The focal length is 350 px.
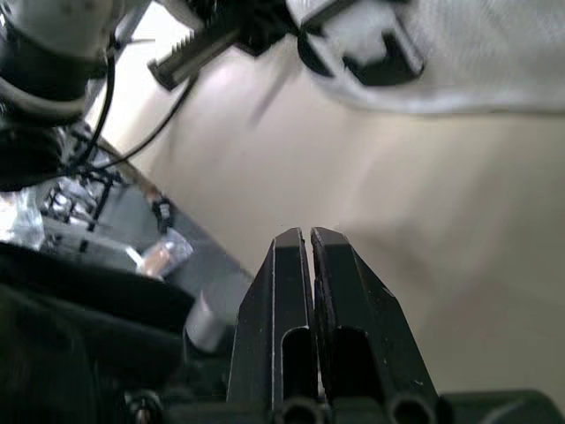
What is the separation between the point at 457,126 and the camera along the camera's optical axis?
109mm

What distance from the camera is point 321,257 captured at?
0.083 meters

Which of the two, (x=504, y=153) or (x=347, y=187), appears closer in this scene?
(x=504, y=153)

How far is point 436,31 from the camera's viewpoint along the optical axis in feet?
0.346

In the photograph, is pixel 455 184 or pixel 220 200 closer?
pixel 455 184

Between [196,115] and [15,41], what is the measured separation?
0.111 metres

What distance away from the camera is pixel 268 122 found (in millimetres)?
187

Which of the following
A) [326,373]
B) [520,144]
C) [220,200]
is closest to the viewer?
[326,373]

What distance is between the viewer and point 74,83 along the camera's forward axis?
23.1cm

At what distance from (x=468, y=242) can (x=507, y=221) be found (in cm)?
1.1

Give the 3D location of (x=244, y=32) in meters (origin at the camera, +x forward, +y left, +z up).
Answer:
(0.169, 0.018, 0.091)

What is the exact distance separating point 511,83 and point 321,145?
73mm

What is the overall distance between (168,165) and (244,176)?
0.324ft

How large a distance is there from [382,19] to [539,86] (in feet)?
0.165

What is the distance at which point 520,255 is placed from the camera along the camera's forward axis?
0.087 m

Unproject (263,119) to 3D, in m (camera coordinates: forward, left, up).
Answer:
(0.192, 0.010, 0.054)

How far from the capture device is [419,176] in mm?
114

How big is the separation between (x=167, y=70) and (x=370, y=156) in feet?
0.338

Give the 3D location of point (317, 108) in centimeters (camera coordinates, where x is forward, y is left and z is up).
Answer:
(16.3, -1.7, 5.1)

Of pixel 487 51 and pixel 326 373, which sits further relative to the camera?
pixel 487 51

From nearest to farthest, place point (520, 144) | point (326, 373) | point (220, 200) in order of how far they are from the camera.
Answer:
point (326, 373) → point (520, 144) → point (220, 200)

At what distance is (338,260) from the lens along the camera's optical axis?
7.9 centimetres

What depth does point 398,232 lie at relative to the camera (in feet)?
0.372
